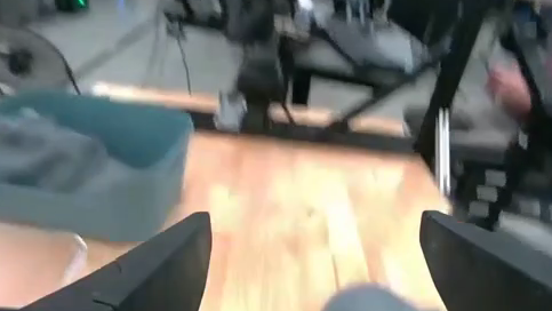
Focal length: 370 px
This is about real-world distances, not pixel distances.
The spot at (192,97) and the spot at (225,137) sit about 18.9 cm from each other.
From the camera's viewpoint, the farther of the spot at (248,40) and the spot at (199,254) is the spot at (248,40).
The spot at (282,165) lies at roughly 69.1 cm from the camera.
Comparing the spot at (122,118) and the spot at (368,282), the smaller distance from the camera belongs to the spot at (368,282).
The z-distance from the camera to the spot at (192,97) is 88.2 cm.
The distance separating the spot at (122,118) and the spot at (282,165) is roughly 28.7 cm.
